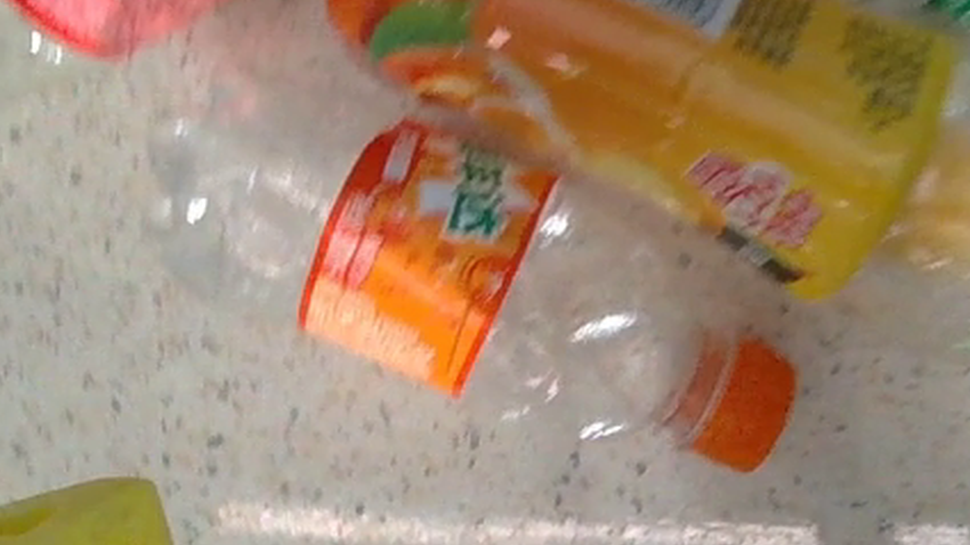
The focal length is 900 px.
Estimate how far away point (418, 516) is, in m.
0.25
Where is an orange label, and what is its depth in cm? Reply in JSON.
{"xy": [434, 215], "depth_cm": 19.0}
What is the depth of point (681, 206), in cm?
18.6
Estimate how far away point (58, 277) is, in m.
0.27
